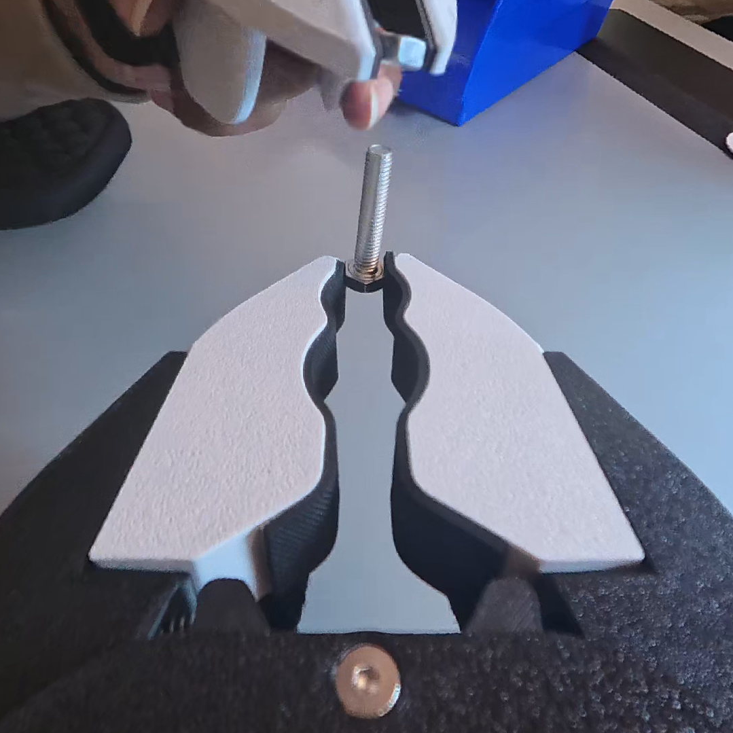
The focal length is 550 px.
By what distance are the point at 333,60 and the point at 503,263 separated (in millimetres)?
211

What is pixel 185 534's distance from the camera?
0.227ft

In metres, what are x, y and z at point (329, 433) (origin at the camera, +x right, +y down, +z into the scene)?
(-0.005, 0.009, 0.082)

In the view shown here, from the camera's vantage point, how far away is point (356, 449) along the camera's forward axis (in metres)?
0.216

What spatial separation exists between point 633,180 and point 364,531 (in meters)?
0.298

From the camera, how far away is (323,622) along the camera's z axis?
179mm

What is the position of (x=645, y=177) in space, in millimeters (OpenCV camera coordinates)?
(188, -129, 354)

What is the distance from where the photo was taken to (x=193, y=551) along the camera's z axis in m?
0.068

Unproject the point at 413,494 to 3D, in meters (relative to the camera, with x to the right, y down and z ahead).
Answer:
(0.006, 0.016, 0.074)

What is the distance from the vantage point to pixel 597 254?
0.984 ft

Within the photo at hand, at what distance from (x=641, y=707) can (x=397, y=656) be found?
2.2cm

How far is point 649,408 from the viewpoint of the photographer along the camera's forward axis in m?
0.238

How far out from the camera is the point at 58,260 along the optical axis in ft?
0.862

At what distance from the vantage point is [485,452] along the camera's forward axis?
0.079 m

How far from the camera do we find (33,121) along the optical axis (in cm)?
31.1
